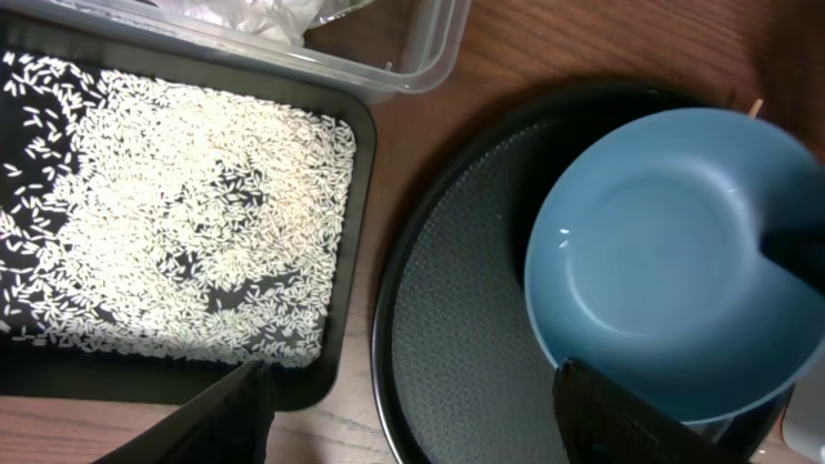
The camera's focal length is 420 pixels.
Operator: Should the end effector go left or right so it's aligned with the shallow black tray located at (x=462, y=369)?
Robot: Right
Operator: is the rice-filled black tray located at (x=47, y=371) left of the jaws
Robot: Yes
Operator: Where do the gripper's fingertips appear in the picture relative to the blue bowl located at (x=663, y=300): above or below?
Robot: Below
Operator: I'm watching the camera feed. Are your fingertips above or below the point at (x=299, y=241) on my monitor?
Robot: Below
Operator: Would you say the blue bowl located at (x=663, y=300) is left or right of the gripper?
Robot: Right
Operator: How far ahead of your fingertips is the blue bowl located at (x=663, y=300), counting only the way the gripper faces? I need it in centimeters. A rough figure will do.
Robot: 19 cm
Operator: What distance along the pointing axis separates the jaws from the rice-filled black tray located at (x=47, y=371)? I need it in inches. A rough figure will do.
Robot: 4 in
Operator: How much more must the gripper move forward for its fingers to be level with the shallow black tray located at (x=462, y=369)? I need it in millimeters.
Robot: 158 mm
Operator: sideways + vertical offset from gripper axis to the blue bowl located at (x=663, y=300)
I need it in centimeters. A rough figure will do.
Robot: Right 19 cm / down 11 cm
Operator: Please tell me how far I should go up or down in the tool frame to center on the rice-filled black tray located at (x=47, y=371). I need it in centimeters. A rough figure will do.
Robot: Down 10 cm
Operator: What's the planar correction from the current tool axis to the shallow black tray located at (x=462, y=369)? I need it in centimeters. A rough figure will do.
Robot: Right 3 cm / down 15 cm
